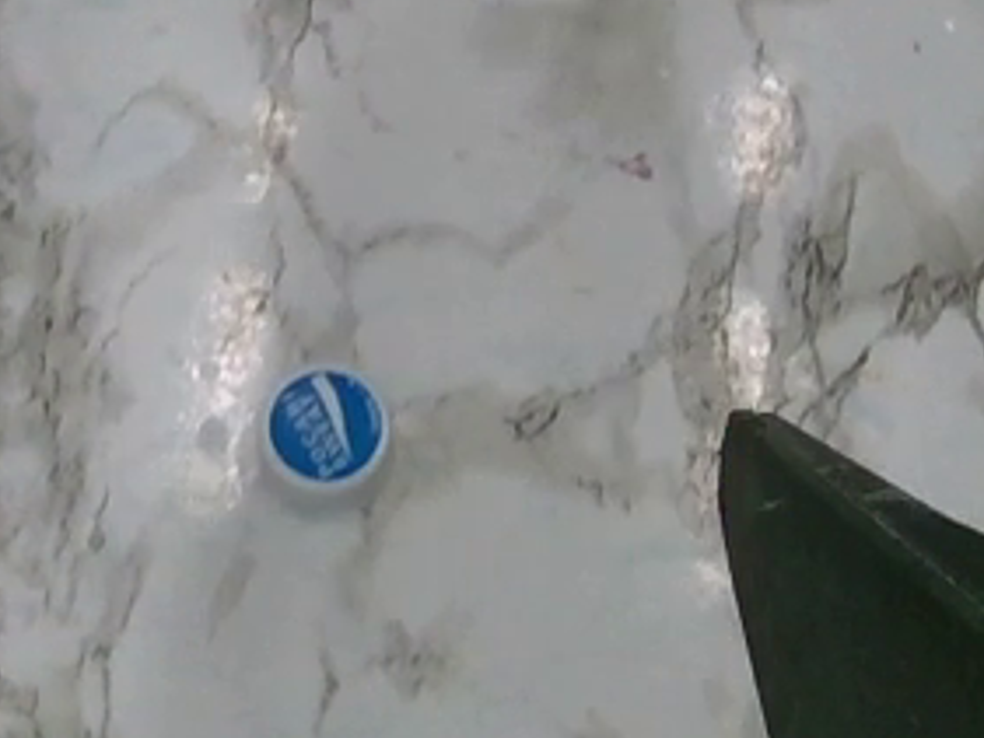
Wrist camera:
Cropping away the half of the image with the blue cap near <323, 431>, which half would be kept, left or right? Right
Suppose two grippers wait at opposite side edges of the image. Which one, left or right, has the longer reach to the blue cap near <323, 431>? Right
